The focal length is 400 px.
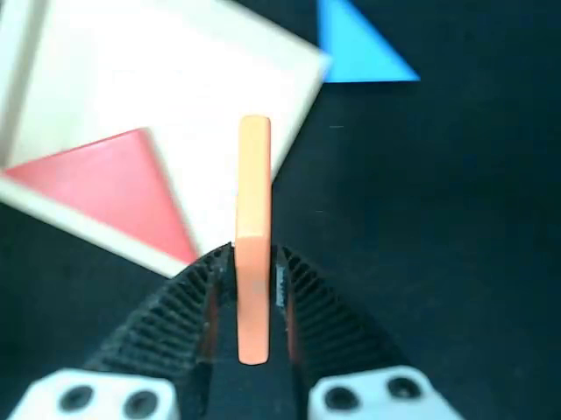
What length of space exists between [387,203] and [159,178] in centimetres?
10.5

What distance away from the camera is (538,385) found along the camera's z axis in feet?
0.702

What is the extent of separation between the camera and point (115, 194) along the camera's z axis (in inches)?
7.03

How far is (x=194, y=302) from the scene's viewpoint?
10.0 cm

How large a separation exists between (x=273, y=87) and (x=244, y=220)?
2.97 inches

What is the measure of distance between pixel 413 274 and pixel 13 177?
0.191 m

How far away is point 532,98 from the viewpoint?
6.73 inches

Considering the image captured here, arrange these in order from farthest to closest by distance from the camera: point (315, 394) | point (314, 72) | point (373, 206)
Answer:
point (373, 206) > point (314, 72) > point (315, 394)

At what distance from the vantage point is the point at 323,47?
0.165 meters

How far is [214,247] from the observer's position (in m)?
0.190

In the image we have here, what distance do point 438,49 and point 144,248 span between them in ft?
0.511

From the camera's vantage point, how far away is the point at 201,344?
0.291 feet

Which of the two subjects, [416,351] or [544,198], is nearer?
[544,198]

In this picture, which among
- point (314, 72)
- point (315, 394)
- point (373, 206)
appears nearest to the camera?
point (315, 394)

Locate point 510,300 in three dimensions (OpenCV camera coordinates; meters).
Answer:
(0.117, 0.048, 0.199)

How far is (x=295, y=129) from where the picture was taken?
175mm

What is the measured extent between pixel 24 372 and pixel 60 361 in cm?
2.2

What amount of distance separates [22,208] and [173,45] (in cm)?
10.1

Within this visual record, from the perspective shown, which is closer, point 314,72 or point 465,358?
point 314,72

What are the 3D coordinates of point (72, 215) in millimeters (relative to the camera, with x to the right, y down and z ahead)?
(-92, 5, 182)

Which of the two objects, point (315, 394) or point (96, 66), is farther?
point (96, 66)

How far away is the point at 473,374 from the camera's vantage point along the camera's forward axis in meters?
0.212

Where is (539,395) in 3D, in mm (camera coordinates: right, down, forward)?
(144, 105, 216)
